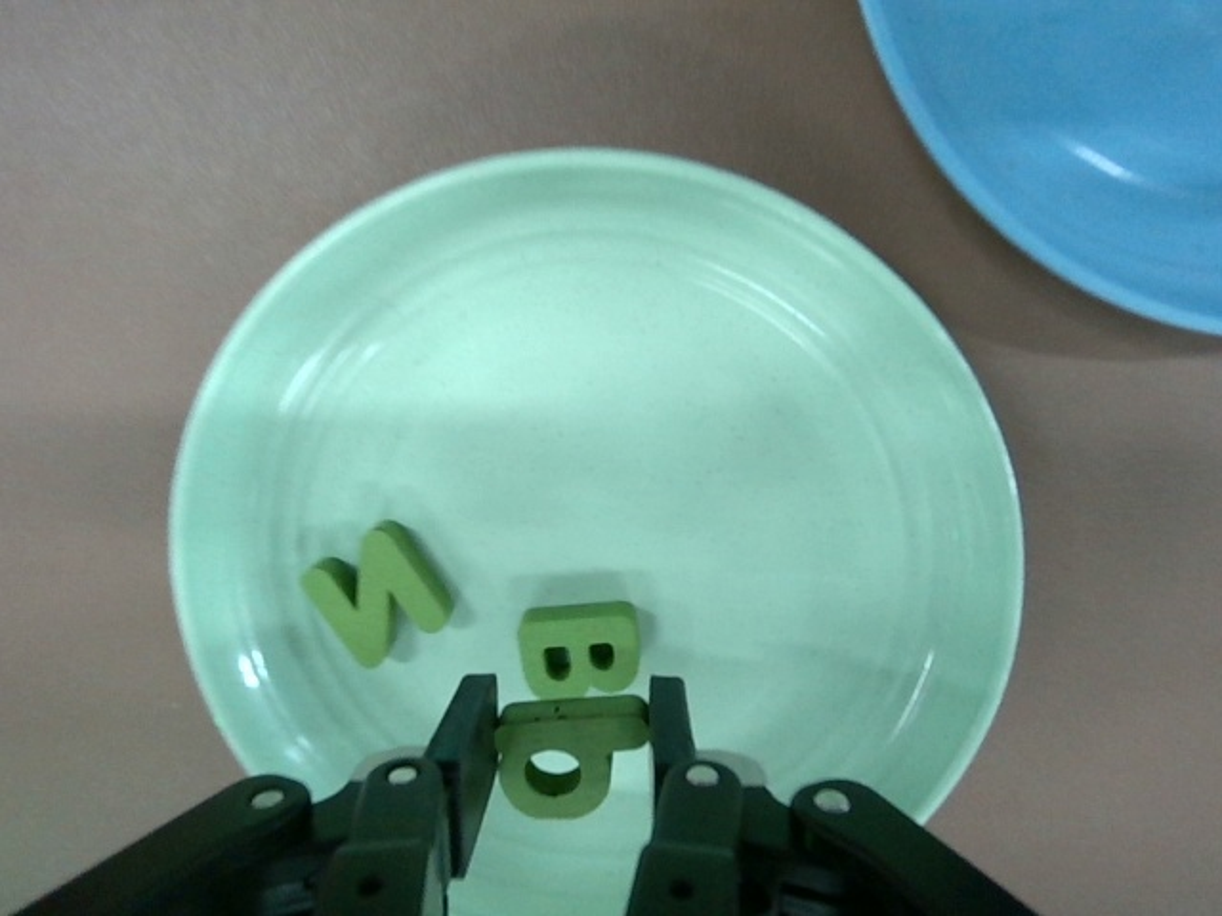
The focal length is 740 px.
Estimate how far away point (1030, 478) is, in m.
0.183
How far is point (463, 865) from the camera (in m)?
0.129
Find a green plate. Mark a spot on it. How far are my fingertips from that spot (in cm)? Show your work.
Where the fingertips would meet: at (570, 745), depth ≈ 16.4 cm
Green plate: at (621, 376), depth ≈ 18.1 cm
Forward = object depth - fingertip depth = 18.1 - 16.4 = 1.7 cm
Right of the fingertips ≈ 1.1 cm
Down from the fingertips ≈ -8.4 cm
Straight-line distance = √(forward² + right² + down²) = √(1.7² + 1.1² + (-8.4)²) = 8.6 cm
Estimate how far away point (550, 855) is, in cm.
20.8
